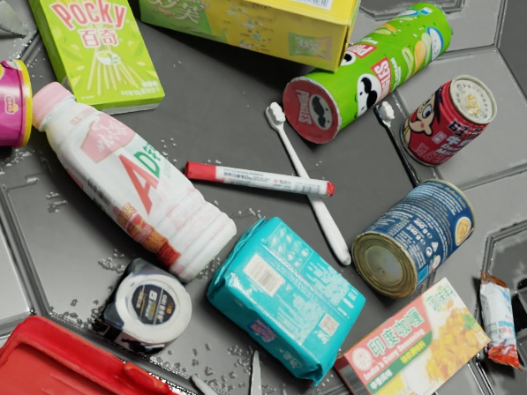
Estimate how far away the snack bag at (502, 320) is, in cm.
83.0
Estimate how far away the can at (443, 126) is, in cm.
87.8
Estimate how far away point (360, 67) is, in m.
0.842
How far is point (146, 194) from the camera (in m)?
0.643
